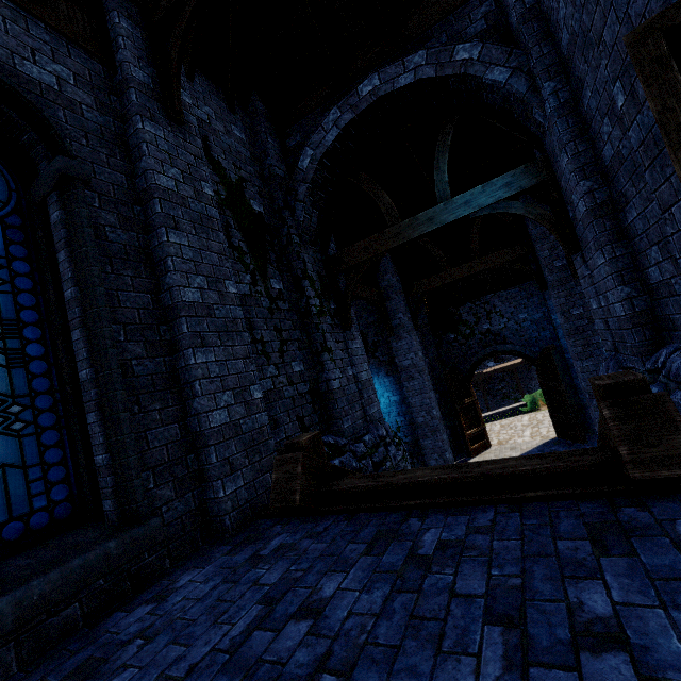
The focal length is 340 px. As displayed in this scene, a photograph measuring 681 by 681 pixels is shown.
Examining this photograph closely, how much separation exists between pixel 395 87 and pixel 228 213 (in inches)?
141

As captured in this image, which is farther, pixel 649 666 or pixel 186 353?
pixel 186 353

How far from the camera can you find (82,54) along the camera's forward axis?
405cm

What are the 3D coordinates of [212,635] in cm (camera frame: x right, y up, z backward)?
(-80, -183, -211)

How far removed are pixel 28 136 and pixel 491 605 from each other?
206 inches

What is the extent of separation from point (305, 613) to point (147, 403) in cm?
253

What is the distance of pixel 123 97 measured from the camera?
4262 mm

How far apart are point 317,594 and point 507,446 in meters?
13.4

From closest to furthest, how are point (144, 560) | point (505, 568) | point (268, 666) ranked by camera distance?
1. point (268, 666)
2. point (505, 568)
3. point (144, 560)

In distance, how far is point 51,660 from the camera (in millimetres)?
2309

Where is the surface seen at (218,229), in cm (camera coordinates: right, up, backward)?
(-173, 158, -483)

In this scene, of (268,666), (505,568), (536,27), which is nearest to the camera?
(268,666)

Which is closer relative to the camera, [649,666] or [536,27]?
[649,666]

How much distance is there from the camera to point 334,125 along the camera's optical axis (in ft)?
21.0

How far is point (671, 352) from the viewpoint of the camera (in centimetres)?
385

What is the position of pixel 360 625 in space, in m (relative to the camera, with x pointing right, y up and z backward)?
(0.11, -1.56, -1.87)

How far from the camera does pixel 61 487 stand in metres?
3.10

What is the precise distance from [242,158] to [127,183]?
2886 mm

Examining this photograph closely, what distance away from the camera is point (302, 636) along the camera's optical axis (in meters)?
1.89

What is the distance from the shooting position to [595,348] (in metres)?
9.68

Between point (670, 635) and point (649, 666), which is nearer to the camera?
point (649, 666)

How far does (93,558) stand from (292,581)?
4.93ft

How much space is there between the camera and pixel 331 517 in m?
3.43
